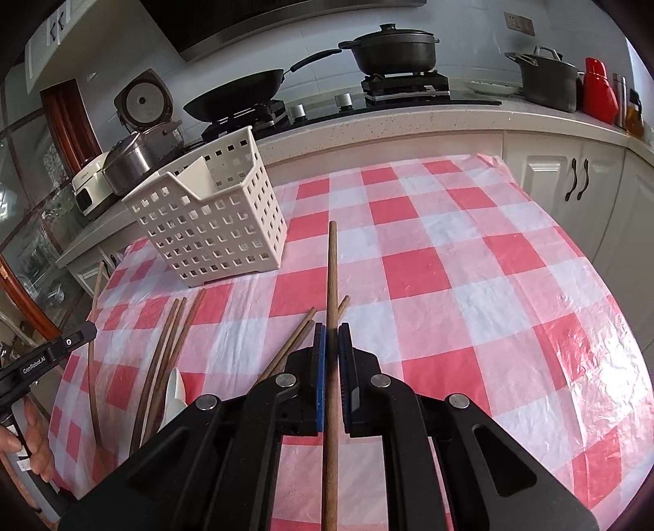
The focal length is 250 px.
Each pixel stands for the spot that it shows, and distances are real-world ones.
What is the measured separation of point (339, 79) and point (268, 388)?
3.366ft

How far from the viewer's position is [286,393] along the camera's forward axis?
0.068 meters

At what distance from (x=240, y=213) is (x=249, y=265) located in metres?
0.068

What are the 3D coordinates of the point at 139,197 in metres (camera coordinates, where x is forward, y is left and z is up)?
(0.203, 0.200, 0.077)

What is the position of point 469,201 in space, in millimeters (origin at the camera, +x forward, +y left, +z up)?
(287, -186, 91)

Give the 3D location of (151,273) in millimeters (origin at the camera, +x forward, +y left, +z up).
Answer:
(367, 311, -6)

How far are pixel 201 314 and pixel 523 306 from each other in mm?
324

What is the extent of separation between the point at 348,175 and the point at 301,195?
0.293 feet

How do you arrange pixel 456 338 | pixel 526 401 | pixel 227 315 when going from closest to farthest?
pixel 526 401 → pixel 456 338 → pixel 227 315

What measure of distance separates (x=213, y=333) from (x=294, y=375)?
192mm

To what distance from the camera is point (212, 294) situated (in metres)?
0.279

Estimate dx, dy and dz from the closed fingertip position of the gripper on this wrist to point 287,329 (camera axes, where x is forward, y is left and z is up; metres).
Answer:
(0.088, 0.038, -0.015)

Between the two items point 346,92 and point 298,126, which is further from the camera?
point 346,92

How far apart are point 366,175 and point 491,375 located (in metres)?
0.361

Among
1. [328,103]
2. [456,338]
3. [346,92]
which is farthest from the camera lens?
[346,92]

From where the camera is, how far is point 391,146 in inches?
15.83

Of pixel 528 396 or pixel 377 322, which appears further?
pixel 377 322

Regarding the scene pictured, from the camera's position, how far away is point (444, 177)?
0.345 m

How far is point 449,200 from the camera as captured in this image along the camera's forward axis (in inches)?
11.76

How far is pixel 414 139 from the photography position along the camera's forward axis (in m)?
0.389

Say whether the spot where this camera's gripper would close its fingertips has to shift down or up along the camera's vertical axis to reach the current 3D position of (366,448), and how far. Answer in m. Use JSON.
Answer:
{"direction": "down", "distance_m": 0.077}

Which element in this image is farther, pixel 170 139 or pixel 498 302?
pixel 170 139

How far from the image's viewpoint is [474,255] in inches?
8.75

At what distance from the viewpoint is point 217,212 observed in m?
0.225

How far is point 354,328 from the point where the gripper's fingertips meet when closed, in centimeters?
7.6

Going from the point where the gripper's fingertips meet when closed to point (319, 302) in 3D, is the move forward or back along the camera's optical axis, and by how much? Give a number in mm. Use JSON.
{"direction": "forward", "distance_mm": 102}

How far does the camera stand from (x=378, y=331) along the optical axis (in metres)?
0.193
